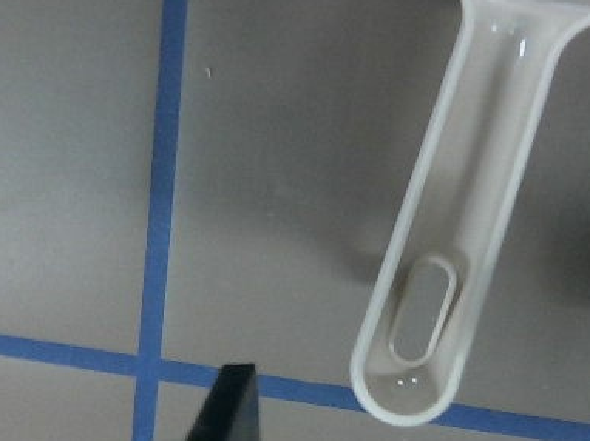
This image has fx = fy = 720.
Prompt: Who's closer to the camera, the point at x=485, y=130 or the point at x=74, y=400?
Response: point at x=485, y=130

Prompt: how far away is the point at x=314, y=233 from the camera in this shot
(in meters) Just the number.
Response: 0.270

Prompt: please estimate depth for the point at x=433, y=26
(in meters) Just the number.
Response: 0.250

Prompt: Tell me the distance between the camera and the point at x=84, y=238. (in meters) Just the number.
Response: 0.285

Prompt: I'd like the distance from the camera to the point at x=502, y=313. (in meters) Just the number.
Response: 0.262

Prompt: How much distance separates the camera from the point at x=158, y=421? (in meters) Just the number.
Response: 0.292

